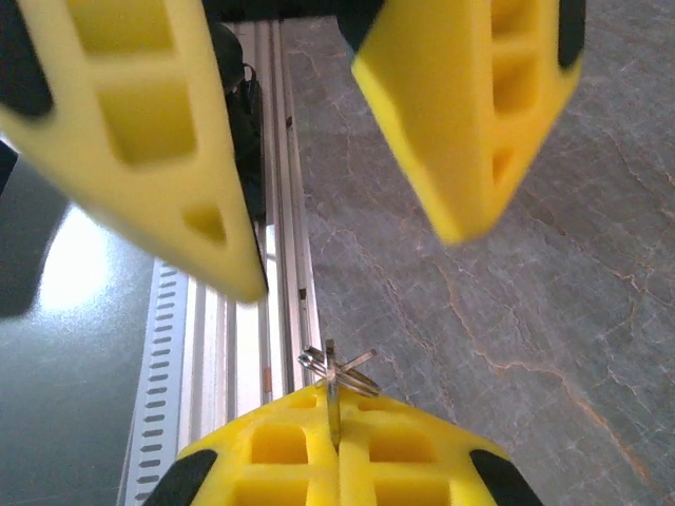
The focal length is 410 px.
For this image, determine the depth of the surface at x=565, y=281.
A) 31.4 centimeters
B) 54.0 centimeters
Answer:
A
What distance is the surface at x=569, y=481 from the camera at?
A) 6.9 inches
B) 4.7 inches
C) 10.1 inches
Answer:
C
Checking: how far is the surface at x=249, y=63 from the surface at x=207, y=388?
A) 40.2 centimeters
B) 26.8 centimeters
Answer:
A
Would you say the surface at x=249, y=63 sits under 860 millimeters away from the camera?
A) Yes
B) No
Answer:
A
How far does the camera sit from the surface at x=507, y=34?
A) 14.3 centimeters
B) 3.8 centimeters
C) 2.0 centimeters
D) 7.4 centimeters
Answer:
D
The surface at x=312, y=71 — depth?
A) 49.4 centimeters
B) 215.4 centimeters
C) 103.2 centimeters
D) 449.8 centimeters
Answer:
A
